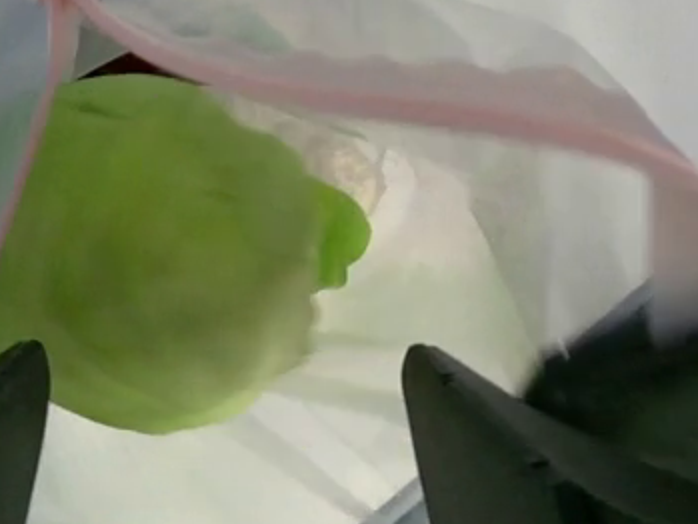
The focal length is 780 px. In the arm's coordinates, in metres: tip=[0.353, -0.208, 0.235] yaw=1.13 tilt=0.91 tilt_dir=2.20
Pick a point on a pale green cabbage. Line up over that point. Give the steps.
Pale green cabbage: pixel (149, 255)
Going straight down, the gripper lands at: (163, 336)
Gap right in the picture ≈ -0.002 m
Gap up in the picture ≈ 0.018 m
Picture right, in the arm's axes = (cos(yaw), sin(yaw)) = (cos(1.13), sin(1.13)) = (0.427, 0.904)
Picture up, in the arm's axes = (-sin(yaw), cos(yaw)) = (-0.904, 0.427)
Move = gap right × picture right + gap up × picture up = -0.002 × (0.427, 0.904) + 0.018 × (-0.904, 0.427) = (-0.017, 0.006) m
New position = tip + move = (0.353, -0.208) + (-0.017, 0.006) = (0.336, -0.202) m
Distance to move = √((-0.017)² + 0.006²) = 0.018 m
Lined up before moving (within 0.02 m)? 0.018 < 0.02, so yes
